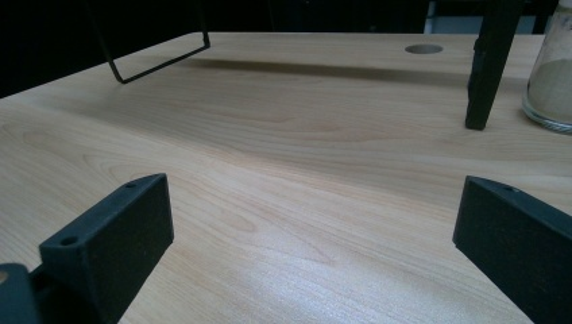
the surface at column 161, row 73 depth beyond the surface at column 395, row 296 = 36 cm.
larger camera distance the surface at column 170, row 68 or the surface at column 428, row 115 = The surface at column 170, row 68.
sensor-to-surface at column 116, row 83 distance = 49 cm.
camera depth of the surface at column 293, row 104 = 34 cm.
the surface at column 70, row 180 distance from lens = 26 cm.
